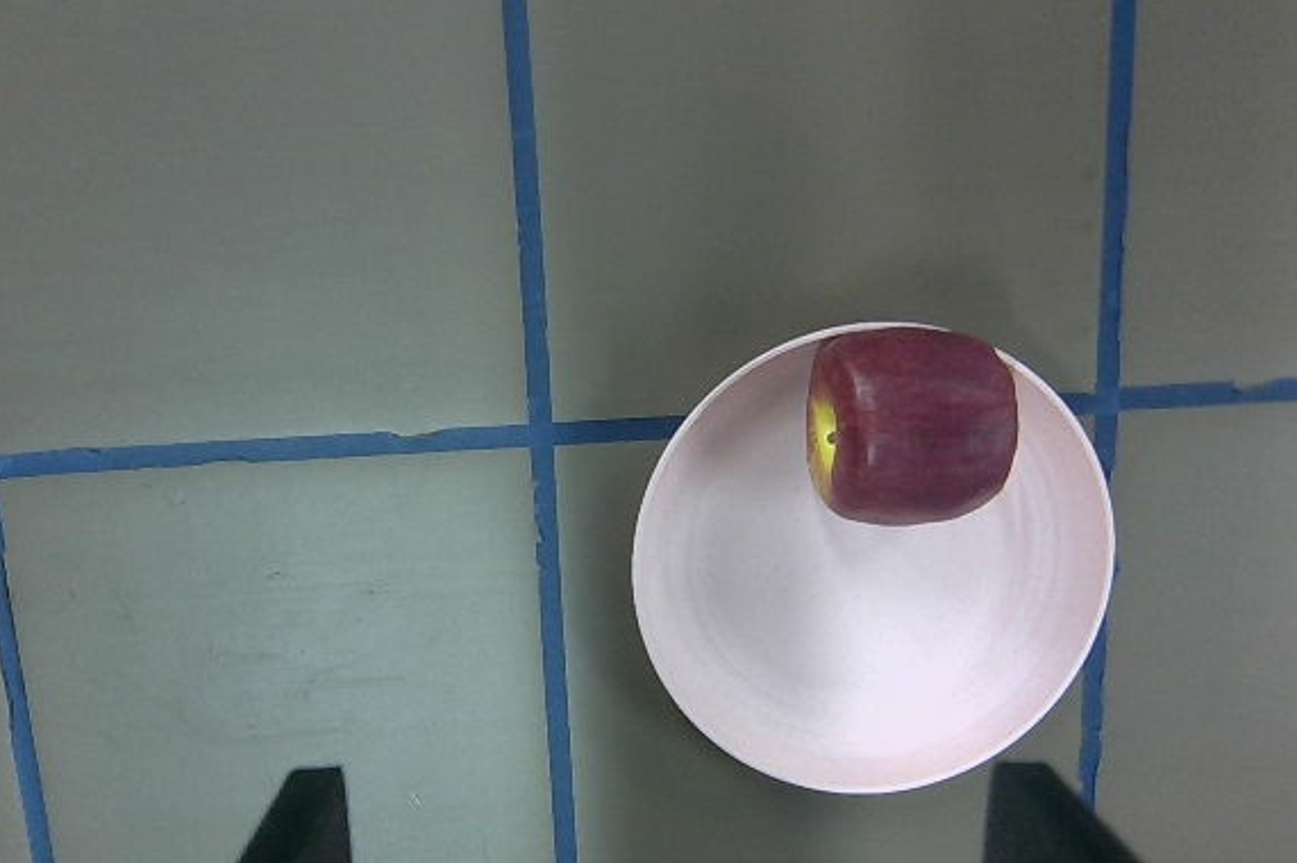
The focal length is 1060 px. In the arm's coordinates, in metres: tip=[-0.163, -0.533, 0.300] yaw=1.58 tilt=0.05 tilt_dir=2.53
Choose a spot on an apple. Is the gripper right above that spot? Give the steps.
Apple: pixel (911, 405)
Going straight down, the gripper lands at: (612, 508)
Offset right in the image ≈ 0.104 m
Offset up in the image ≈ 0.046 m
Image right, in the arm's axes = (cos(yaw), sin(yaw)) = (cos(1.58), sin(1.58)) = (-0.009, 1.000)
Image up, in the arm's axes = (-sin(yaw), cos(yaw)) = (-1.000, -0.009)
Move = offset right · image right + offset up · image up = 0.104 · (-0.009, 1.000) + 0.046 · (-1.000, -0.009) = (-0.047, 0.104) m
Goal = tip + move = (-0.163, -0.533) + (-0.047, 0.104) = (-0.210, -0.429) m
Distance to move = √((-0.047)² + 0.104²) = 0.114 m
Lined up (within 0.02 m)? 0.114 ≥ 0.02, so no
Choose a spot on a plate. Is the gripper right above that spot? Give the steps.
Plate: pixel (859, 659)
Going straight down, the gripper lands at: (612, 508)
Offset right in the image ≈ 0.107 m
Offset up in the image ≈ -0.069 m
Image right, in the arm's axes = (cos(yaw), sin(yaw)) = (cos(1.58), sin(1.58)) = (-0.009, 1.000)
Image up, in the arm's axes = (-sin(yaw), cos(yaw)) = (-1.000, -0.009)
Move = offset right · image right + offset up · image up = 0.107 · (-0.009, 1.000) + (-0.069) · (-1.000, -0.009) = (0.068, 0.108) m
Goal = tip + move = (-0.163, -0.533) + (0.068, 0.108) = (-0.095, -0.425) m
Distance to move = √(0.068² + 0.108²) = 0.128 m
Lined up (within 0.02 m)? 0.128 ≥ 0.02, so no
